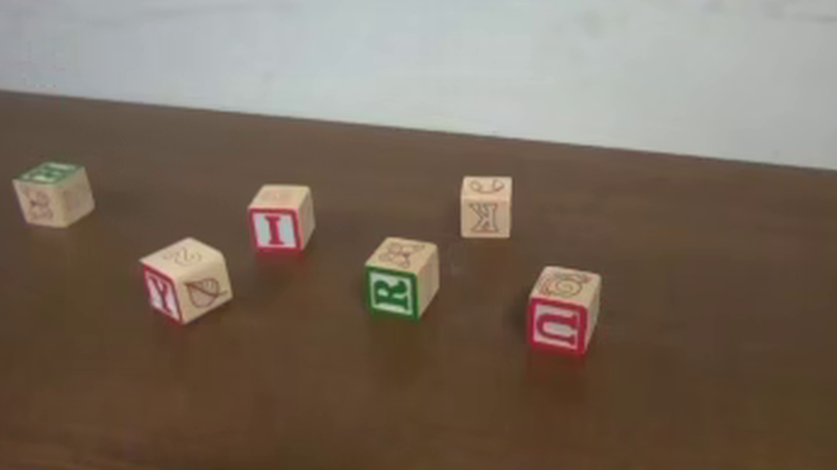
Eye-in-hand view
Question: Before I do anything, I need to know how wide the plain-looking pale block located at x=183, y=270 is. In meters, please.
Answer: 0.043 meters

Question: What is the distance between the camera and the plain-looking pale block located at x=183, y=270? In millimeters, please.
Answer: 401 millimeters

